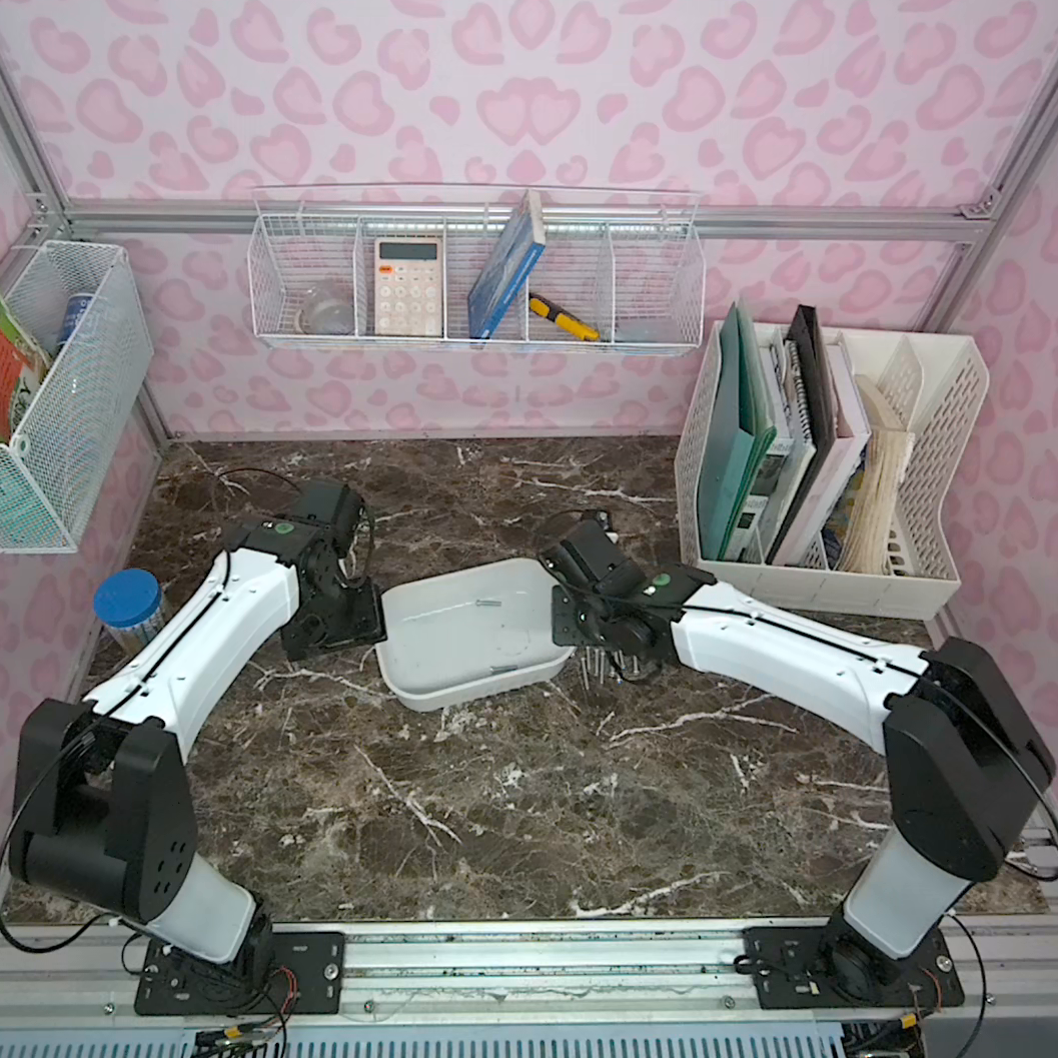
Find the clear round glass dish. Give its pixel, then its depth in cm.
(326, 316), 95.6 cm
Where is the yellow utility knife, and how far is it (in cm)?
(549, 310), 99.9 cm
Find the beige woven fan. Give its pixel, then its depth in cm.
(890, 446), 91.5 cm
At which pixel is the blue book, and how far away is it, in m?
(520, 248), 0.884 m
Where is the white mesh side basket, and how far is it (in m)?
(38, 487), 0.742 m
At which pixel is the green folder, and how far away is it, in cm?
(740, 435), 80.5 cm
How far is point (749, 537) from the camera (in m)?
1.009
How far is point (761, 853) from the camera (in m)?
0.823
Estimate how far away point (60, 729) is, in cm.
44.5
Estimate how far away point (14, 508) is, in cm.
76.6
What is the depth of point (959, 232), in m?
0.969
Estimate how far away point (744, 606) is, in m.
0.593
